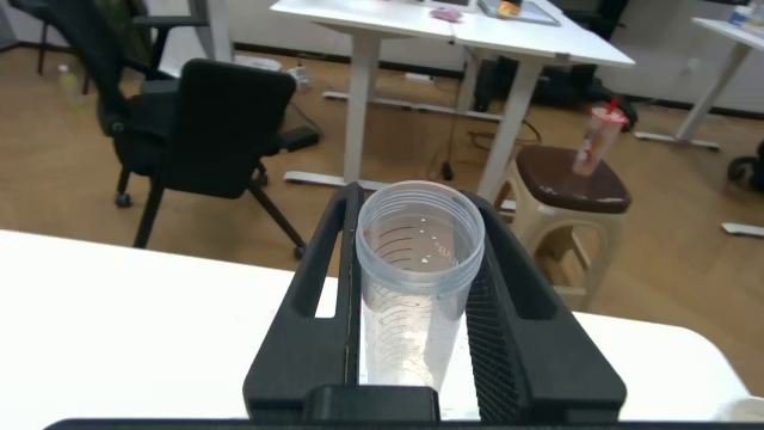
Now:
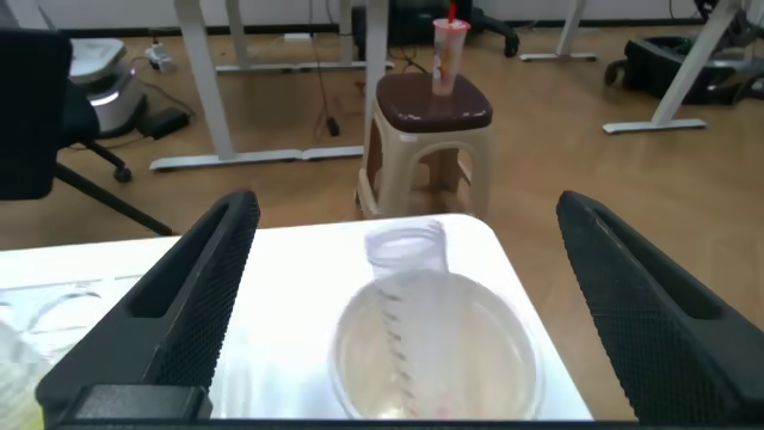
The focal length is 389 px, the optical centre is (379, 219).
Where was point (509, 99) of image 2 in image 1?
[620, 176]
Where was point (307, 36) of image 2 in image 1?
[427, 78]
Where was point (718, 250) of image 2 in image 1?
out of view
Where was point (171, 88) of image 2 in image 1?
[304, 107]
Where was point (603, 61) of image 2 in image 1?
[727, 154]
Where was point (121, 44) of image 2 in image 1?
[279, 66]
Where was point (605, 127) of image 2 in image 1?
[725, 226]
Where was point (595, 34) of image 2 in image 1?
[720, 122]
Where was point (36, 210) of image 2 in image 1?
[191, 196]
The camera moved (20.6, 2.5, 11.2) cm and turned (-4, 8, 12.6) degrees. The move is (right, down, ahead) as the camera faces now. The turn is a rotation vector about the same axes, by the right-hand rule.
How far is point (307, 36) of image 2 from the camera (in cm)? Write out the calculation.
Same point in image 1: (427, 78)
Lens distortion: small
Without the rotation = (427, 78) rotated by (4, -8, -12.6) degrees = (338, 46)
Disparity in x = 338 - 307 = 31 px
Pixels from centre = 338 - 379 = -41 px
Depth = (focal length · move right - pixels from centre · move ahead) / disparity = (389 · 20.6 - (-41) · 11.2) / 31 = (8013.4 - (-459.2)) / 31 = 8472.6 / 31 = 273.3 cm
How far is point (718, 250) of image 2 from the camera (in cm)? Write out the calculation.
Same point in image 1: out of view, so can't triangulate
Depth ≈ 133.0 cm
